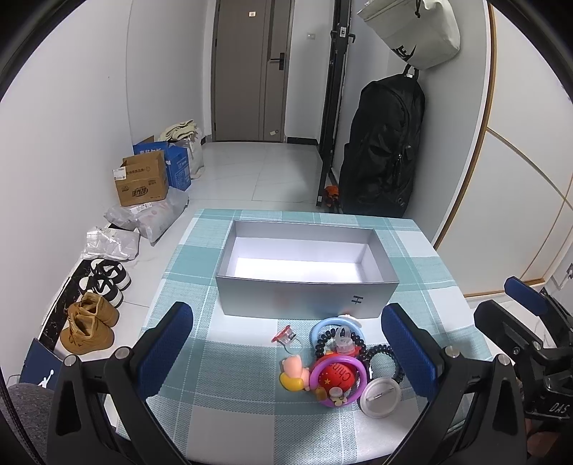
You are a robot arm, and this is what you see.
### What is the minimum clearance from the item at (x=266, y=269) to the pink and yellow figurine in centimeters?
5.2

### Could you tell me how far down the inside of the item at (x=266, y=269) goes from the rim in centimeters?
5.9

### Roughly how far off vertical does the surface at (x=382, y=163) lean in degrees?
2

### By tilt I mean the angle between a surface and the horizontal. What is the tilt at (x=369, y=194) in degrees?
86

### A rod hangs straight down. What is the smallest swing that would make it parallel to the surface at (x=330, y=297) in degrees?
0

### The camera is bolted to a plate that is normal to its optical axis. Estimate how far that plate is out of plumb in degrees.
36

